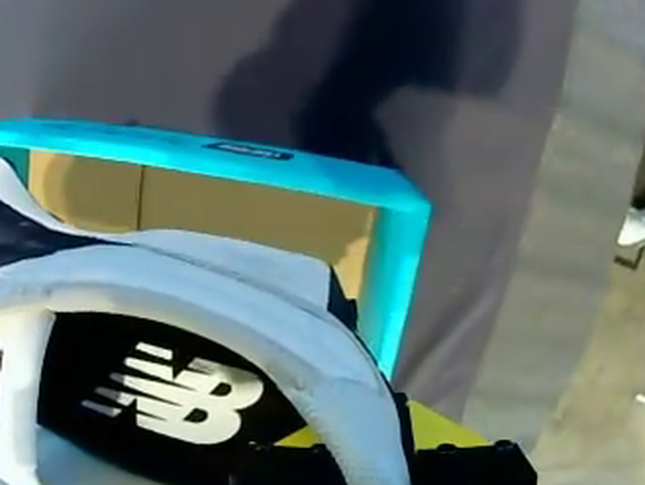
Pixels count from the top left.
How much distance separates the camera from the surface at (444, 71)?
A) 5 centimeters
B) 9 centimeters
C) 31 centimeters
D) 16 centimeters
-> C)
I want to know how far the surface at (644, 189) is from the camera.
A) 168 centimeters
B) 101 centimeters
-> B)
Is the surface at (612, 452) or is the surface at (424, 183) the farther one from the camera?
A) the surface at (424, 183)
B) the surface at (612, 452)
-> B)
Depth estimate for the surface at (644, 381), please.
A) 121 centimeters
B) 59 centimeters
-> A)
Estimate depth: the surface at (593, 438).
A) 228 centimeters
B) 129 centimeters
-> B)
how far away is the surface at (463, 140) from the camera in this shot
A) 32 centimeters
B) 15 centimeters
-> A)
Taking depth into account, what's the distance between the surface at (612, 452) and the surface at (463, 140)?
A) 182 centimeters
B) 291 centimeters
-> A)
